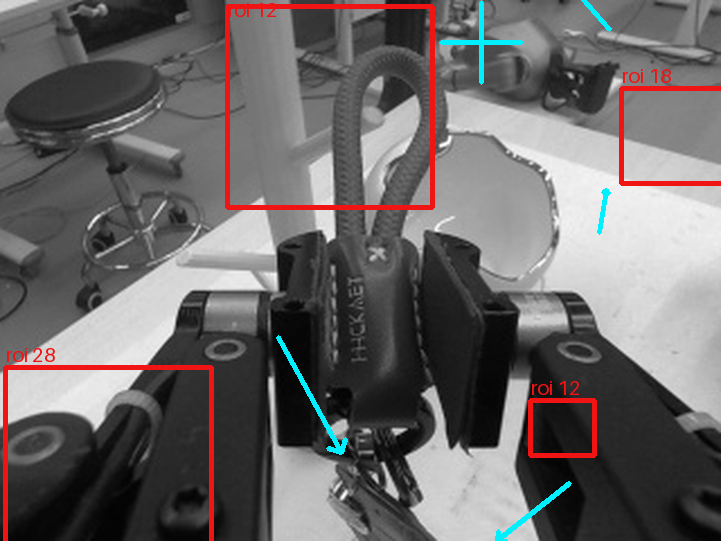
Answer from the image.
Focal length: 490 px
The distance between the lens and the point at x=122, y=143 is 170 centimetres.
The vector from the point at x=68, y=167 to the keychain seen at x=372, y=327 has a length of 199 centimetres.
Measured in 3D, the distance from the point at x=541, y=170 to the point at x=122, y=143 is 172 centimetres.
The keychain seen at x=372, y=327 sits 10 centimetres from the camera.
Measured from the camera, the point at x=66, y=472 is 5 centimetres away.
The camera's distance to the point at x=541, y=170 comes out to 35 centimetres.
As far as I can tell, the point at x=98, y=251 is 134 centimetres from the camera.
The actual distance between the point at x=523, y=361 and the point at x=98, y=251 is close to 148 centimetres.
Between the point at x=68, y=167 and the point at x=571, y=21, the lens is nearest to the point at x=68, y=167.
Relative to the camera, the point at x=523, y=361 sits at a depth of 8 centimetres.
